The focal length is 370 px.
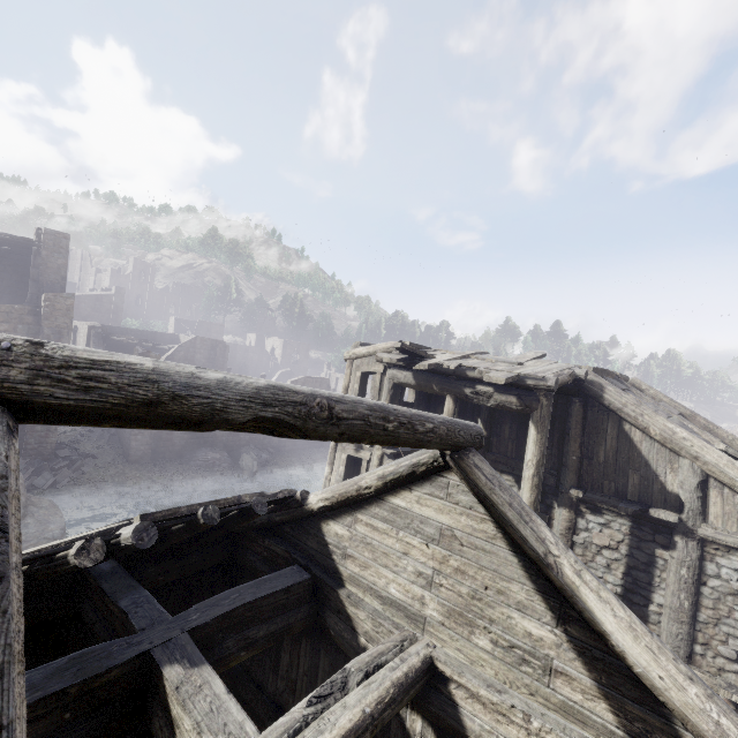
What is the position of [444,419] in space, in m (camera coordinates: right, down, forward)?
(0.94, 0.62, 4.59)

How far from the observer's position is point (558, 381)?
8062mm

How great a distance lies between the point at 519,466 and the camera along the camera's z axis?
1048 cm

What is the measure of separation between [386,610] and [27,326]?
23.7 meters

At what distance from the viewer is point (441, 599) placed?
480cm

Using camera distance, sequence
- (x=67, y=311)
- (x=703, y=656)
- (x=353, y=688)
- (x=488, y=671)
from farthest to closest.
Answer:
1. (x=67, y=311)
2. (x=703, y=656)
3. (x=488, y=671)
4. (x=353, y=688)

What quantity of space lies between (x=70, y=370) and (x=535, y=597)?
15.9ft

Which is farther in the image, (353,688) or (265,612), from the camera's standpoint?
(265,612)

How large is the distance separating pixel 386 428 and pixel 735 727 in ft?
12.4

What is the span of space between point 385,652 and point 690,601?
7.38 meters

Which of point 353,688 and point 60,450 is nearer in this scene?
point 353,688

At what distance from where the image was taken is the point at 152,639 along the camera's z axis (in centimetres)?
411

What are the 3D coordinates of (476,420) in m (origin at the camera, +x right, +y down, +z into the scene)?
(3.38, 1.61, 11.56)

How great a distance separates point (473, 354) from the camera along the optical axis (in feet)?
35.5

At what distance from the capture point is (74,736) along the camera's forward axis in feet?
11.5

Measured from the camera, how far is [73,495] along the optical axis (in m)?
19.3

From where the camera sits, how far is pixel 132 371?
210 cm

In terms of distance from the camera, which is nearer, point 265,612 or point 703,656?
point 265,612

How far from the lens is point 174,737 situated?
3.55 m

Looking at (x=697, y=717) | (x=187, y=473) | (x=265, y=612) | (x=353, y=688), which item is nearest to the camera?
(x=697, y=717)

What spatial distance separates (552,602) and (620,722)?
1052mm

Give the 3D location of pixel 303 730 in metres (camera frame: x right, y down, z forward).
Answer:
(-0.60, 3.31, 3.38)

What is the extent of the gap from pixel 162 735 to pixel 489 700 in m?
3.42
